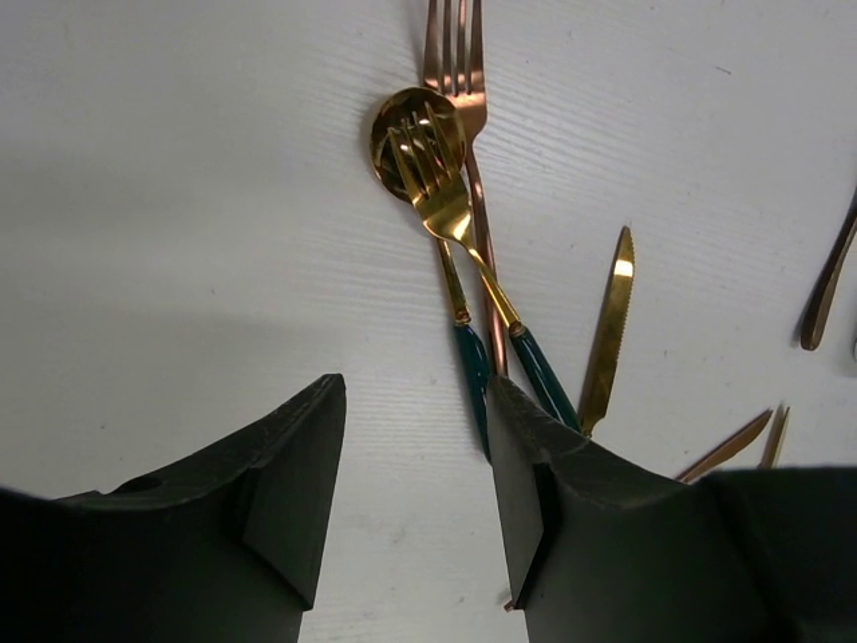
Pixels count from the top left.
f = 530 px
To carry something from the gold knife seen at (617, 298) over to the copper fork seen at (459, 79), which direction in the camera image does the arm travel, left or right? Left
In a copy of this image mirrored left-to-right, is the gold fork seen at (438, 194) to the left or right of the gold knife seen at (617, 298)? Right
